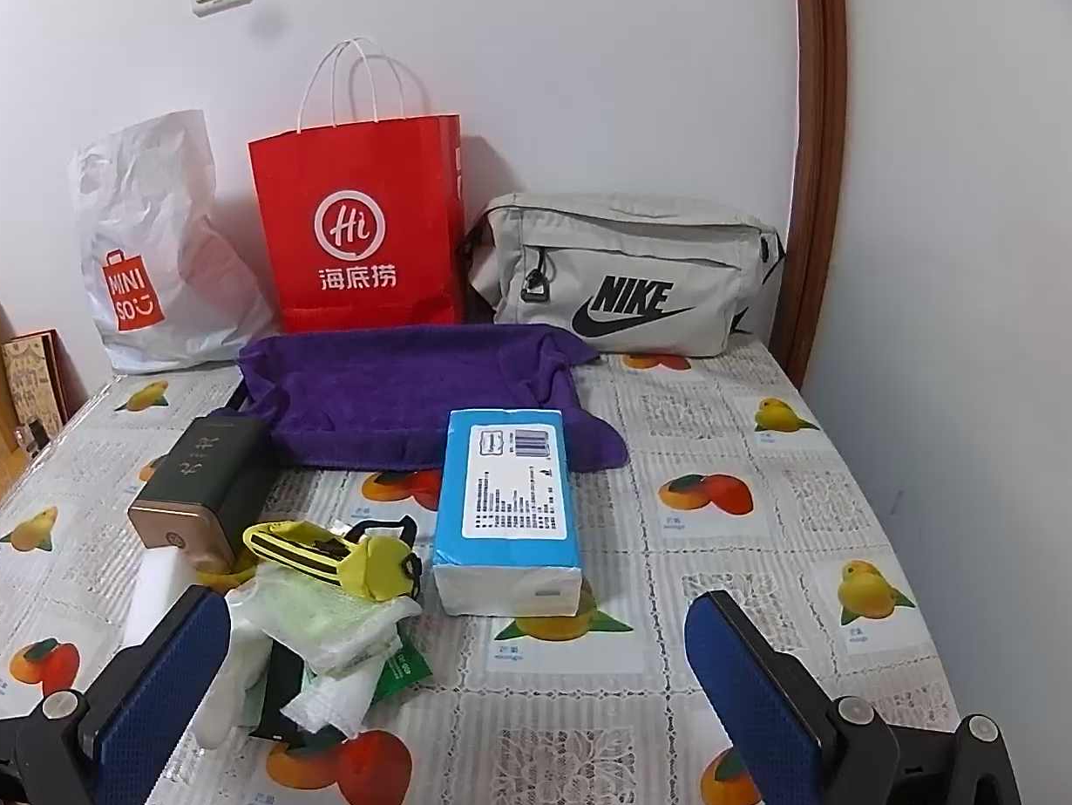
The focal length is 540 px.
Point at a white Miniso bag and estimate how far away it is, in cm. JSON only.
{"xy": [173, 298], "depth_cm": 55.5}
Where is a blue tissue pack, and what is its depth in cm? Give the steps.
Location: (507, 530)
Endpoints: (438, 512), (573, 512)
Size in pixels = 573 - 438 = 135 px
Actual size ≈ 8.5 cm
Depth = focal length · actual size / size in pixels = 540 · 8.5 / 135 = 34.0 cm
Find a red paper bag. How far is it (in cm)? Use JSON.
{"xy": [357, 204], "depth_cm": 55.8}
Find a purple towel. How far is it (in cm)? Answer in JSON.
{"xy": [342, 400], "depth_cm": 55.2}
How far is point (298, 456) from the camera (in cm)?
45.5
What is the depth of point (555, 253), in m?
0.57
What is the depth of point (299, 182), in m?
0.55
